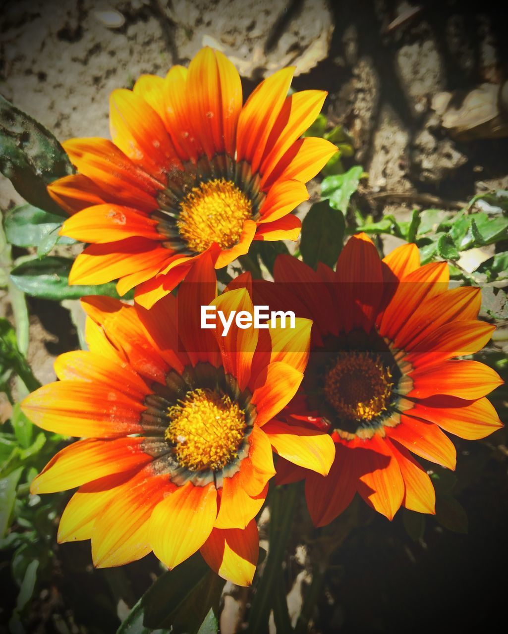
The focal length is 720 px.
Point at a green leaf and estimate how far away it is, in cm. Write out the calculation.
Pixel: (54, 280)
Opposite edges: (11, 272), (117, 293)
Apparent size = sqrt((117 - 11)^2 + (293 - 272)^2) = 108 px
Actual size ≈ 3.2 cm
Distance = focal length * actual size / apparent size = 720 * 3.2 / 108 = 21.3 cm
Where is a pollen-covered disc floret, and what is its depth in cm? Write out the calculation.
Pixel: (205, 430)
Opposite edges: (201, 469), (210, 389)
Apparent size = sqrt((210 - 201)^2 + (469 - 389)^2) = 81 px
Actual size ≈ 2.1 cm
Distance = focal length * actual size / apparent size = 720 * 2.1 / 81 = 18.7 cm
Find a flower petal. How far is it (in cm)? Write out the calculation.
Pixel: (83, 410)
Opposite edges: (21, 404), (139, 416)
Apparent size = sqrt((139 - 21)^2 + (416 - 404)^2) = 119 px
Actual size ≈ 2.9 cm
Distance = focal length * actual size / apparent size = 720 * 2.9 / 119 = 17.5 cm
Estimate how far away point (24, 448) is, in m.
0.217
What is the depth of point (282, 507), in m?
0.214
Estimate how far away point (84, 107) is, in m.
0.265
